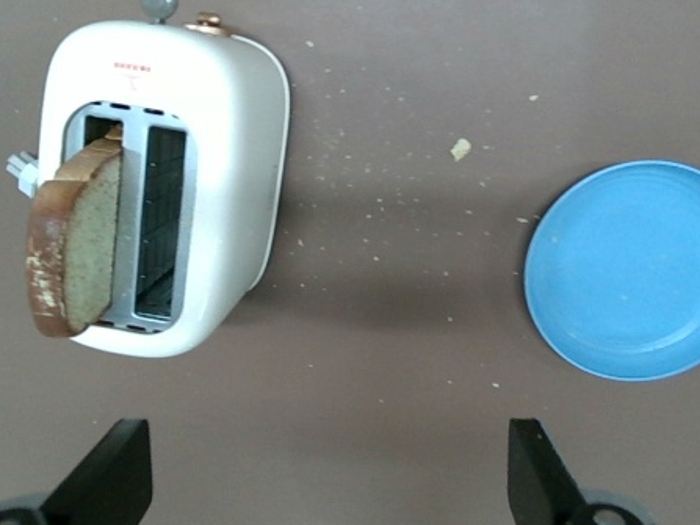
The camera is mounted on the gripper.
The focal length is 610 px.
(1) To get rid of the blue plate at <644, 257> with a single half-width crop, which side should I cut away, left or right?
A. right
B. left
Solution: A
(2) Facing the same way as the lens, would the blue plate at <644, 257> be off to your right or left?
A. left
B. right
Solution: B
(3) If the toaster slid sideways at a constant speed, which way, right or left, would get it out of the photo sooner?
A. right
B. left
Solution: B
